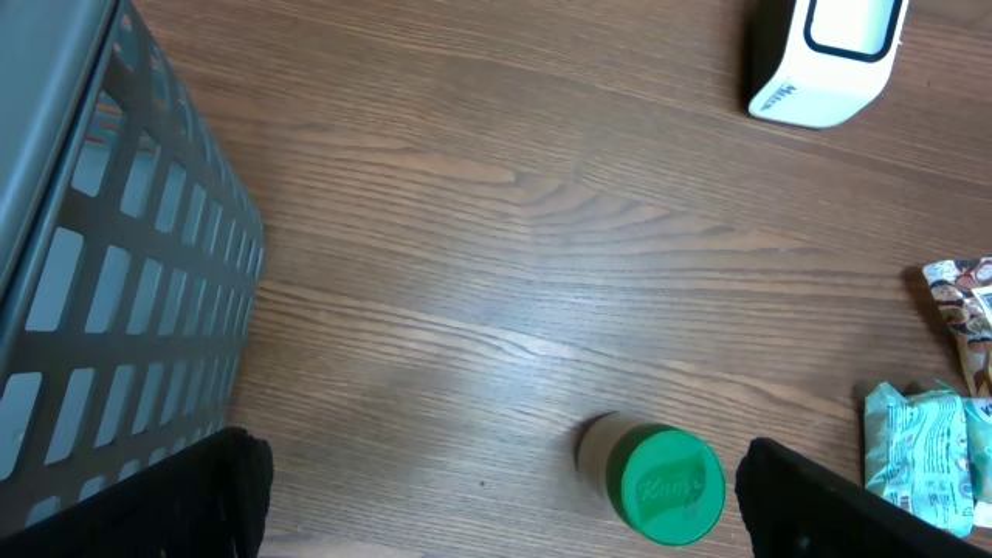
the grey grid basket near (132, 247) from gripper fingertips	135mm
